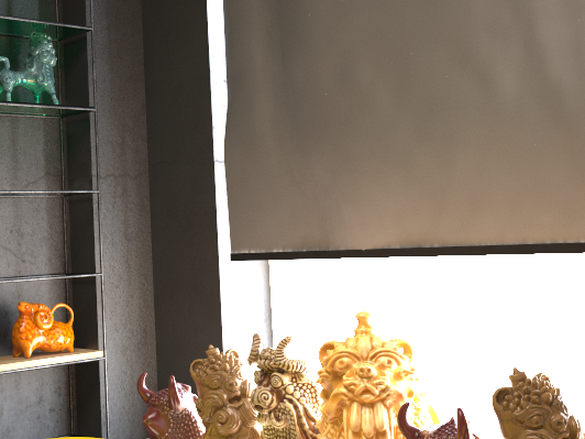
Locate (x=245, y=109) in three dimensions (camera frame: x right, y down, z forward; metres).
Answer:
(-0.18, -0.43, 3.79)

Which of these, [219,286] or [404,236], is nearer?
[404,236]

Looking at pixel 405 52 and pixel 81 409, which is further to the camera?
pixel 81 409

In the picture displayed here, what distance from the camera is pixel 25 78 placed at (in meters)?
3.83

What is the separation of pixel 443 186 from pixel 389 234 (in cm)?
27

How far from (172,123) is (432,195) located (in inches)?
54.2

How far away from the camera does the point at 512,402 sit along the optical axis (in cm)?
225

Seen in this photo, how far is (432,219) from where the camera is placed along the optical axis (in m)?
3.19

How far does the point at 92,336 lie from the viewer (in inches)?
159

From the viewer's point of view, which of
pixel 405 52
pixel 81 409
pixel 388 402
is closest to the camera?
pixel 388 402

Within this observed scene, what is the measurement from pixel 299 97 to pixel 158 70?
87 centimetres

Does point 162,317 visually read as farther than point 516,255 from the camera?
Yes

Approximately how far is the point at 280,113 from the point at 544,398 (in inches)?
69.2

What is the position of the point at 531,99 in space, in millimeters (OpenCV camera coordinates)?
(707, -357, 2915)

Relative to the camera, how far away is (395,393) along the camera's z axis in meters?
2.51

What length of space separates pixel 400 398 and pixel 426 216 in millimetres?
848

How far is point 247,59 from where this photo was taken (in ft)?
12.4

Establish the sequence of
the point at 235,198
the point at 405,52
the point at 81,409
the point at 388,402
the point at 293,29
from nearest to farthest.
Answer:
the point at 388,402 → the point at 405,52 → the point at 293,29 → the point at 235,198 → the point at 81,409

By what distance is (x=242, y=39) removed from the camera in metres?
3.79

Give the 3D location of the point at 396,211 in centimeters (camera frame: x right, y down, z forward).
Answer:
(35, -3, 328)

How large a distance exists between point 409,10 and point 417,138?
1.40 feet

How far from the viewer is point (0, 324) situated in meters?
3.88

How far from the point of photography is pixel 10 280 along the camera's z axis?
3622 mm
